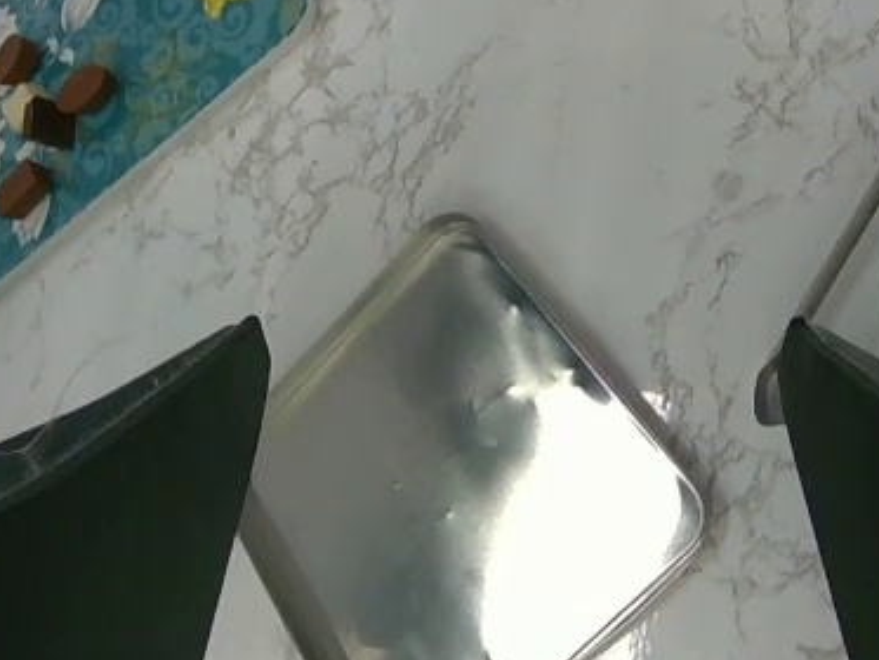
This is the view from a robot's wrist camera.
Operator: How far are the fingers' ends from the teal floral tray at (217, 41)? Roughly is fine.
Robot: 43 cm
